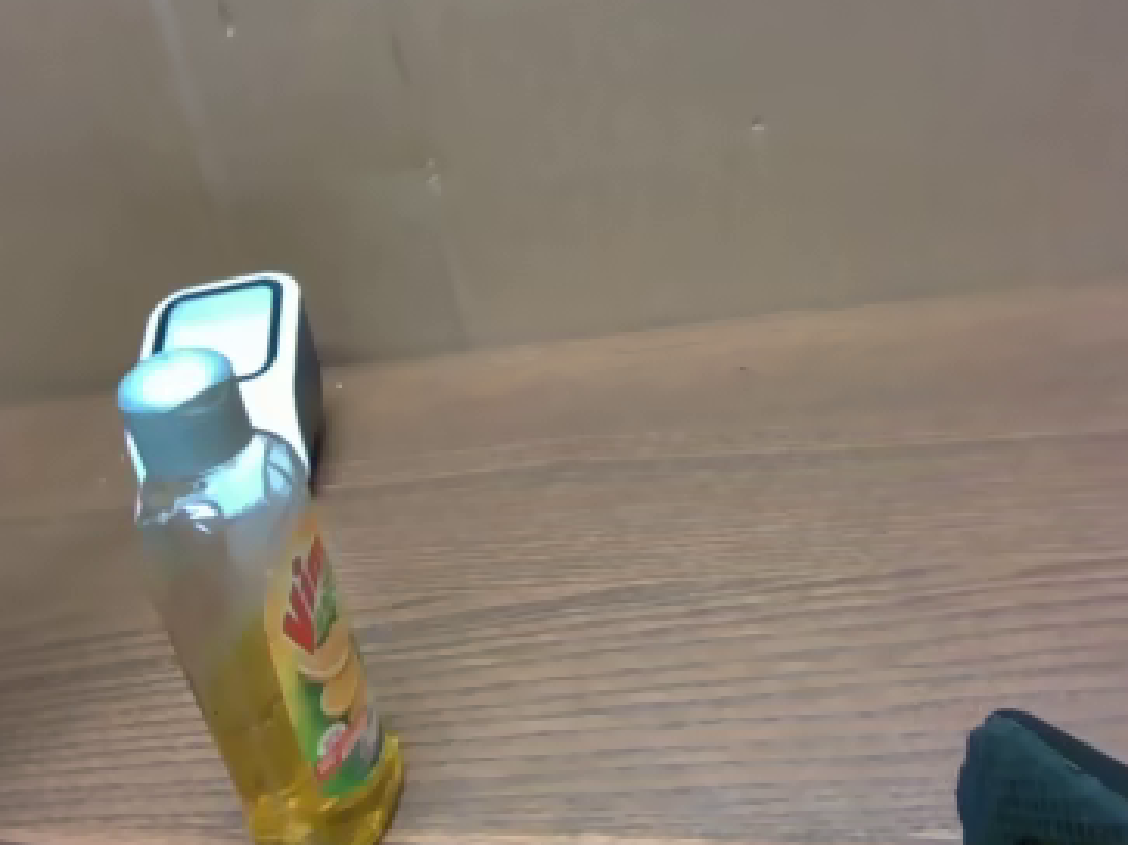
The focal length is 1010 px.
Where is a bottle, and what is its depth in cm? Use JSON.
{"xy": [247, 591], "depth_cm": 26.7}
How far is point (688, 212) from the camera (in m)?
0.59
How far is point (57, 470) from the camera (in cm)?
61.8
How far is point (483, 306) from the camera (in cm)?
64.4
